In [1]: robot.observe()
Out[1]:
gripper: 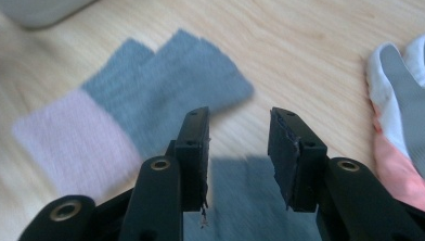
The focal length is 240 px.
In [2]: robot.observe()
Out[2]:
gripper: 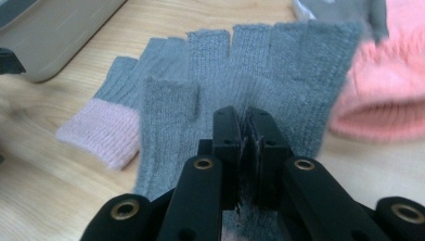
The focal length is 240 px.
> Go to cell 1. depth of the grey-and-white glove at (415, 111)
Approx. 15.2 cm.
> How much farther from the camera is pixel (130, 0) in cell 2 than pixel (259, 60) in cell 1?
14.6 cm.
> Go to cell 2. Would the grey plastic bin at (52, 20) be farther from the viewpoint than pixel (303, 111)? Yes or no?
Yes.
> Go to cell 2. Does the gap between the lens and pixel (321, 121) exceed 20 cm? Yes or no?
No.
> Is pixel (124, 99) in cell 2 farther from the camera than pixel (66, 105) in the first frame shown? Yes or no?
Yes.
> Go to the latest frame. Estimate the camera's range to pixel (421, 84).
Approx. 13.9 cm.
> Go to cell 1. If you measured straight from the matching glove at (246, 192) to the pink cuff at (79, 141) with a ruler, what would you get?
Approx. 11.4 cm.
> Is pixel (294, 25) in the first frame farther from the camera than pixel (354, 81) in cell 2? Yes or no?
Yes.
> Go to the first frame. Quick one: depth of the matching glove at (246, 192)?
Approx. 15.3 cm.
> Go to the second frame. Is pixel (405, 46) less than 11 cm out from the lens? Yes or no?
No.
